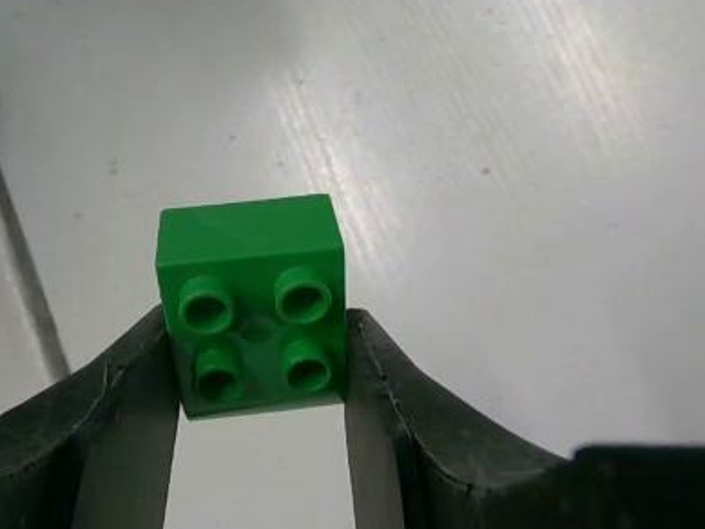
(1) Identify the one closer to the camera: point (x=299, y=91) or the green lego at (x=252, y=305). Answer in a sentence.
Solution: The green lego at (x=252, y=305) is the nearer one.
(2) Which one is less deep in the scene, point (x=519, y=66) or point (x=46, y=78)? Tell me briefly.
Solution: Closer: point (x=519, y=66)
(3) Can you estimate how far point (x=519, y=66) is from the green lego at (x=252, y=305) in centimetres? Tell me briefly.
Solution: Approximately 26.6 cm.
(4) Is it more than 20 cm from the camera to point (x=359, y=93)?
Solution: Yes.
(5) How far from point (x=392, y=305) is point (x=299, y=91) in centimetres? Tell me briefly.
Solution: 12.6 cm
